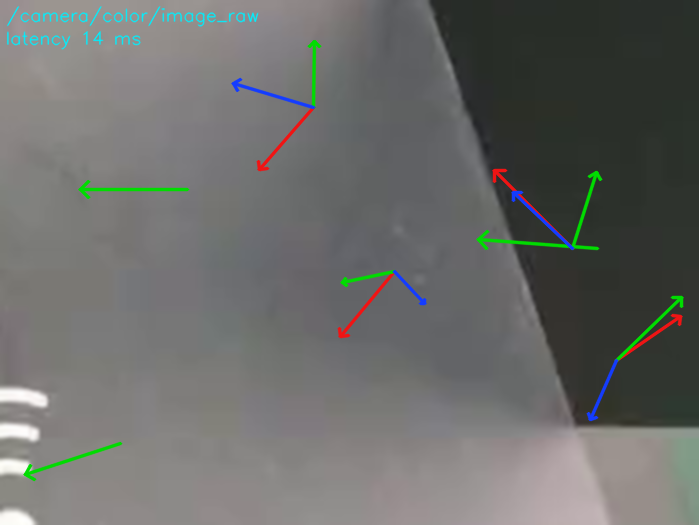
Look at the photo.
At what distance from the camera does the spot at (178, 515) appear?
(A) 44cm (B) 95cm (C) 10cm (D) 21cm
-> D
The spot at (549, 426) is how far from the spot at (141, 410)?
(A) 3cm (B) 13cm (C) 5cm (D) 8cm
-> B
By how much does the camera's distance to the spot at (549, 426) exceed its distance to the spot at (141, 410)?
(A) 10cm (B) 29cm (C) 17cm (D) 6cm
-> A
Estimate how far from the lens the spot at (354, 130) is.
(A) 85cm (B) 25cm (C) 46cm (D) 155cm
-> B
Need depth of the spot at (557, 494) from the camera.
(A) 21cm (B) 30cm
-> B
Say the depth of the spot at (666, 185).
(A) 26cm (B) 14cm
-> A
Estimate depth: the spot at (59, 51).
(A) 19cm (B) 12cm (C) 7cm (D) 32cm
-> A
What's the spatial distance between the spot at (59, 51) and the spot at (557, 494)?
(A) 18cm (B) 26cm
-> A
